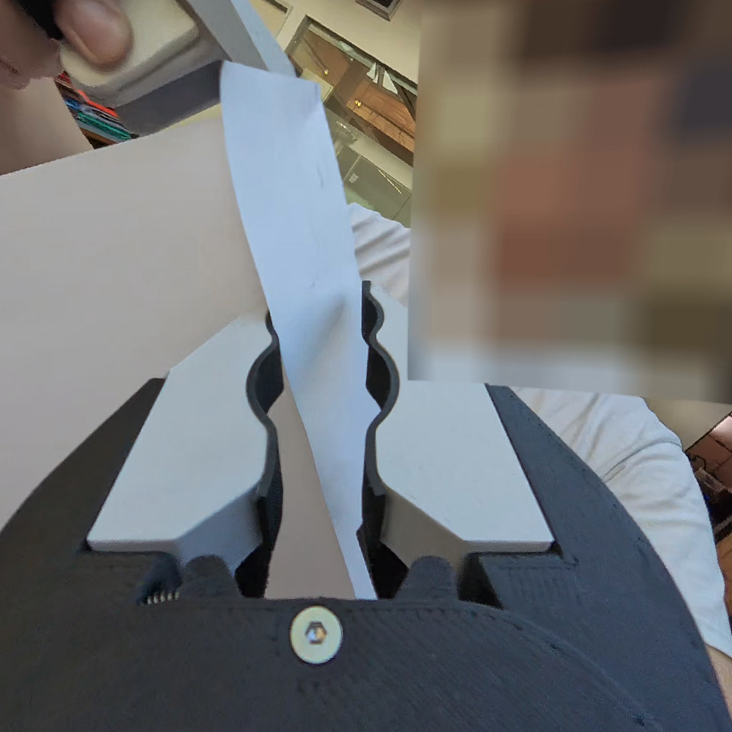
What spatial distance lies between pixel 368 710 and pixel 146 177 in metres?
0.141

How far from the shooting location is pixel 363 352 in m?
0.151

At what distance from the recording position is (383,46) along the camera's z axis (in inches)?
146.15

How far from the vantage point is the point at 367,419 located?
155mm

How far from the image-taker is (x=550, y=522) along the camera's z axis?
0.071 m

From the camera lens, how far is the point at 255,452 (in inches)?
3.06

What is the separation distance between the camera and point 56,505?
67mm

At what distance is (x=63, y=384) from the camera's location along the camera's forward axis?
13.9 cm

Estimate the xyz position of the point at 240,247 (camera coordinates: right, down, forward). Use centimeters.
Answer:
(-4.1, -3.8, 13.3)

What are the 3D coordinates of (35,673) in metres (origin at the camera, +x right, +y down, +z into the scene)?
(-0.036, 0.033, 0.048)

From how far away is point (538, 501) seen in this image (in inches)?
2.89

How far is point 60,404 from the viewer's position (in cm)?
14.0

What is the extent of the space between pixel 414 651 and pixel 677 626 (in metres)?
0.034

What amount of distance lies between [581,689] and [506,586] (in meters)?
0.013

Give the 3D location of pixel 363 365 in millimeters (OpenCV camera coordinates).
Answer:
(-2, -2, 150)
